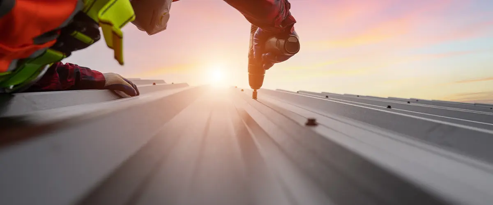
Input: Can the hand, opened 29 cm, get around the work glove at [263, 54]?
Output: Yes
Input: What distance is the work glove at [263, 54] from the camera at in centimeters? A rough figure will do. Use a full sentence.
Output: The range from the camera to the work glove at [263, 54] is 85 cm.
